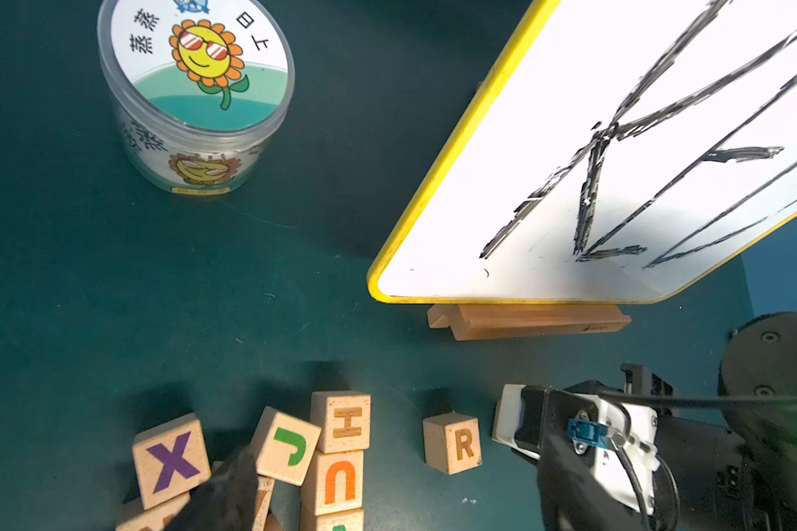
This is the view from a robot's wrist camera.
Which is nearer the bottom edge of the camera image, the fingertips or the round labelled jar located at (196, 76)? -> the fingertips
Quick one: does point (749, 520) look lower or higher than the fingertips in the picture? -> lower
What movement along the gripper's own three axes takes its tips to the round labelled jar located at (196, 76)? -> left by 9 centimetres; up by 7 centimetres; forward by 12 centimetres
